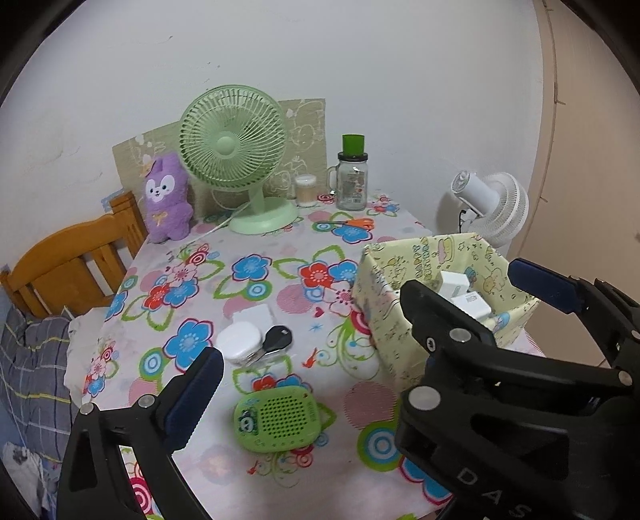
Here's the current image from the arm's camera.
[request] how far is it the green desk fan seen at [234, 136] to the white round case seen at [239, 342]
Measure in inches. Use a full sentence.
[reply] A straight line from the green desk fan seen at [234, 136] to the white round case seen at [239, 342] would be 13.0 in long.
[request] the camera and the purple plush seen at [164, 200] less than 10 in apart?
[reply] No
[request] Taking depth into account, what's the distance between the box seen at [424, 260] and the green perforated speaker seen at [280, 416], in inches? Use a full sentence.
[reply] The straight-line distance between the box seen at [424, 260] and the green perforated speaker seen at [280, 416] is 10.6 in.
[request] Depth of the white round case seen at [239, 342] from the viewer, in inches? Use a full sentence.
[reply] Looking through the camera, the white round case seen at [239, 342] is about 10.0 in away.
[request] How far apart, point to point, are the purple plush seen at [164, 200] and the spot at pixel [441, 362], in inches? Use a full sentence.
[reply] From the purple plush seen at [164, 200] to the spot at pixel [441, 362] it is 24.4 in.
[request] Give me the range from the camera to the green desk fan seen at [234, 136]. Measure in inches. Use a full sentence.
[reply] The distance between the lens and the green desk fan seen at [234, 136] is 13.6 in.
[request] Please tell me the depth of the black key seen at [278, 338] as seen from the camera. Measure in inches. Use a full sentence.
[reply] Looking through the camera, the black key seen at [278, 338] is about 10.8 in away.
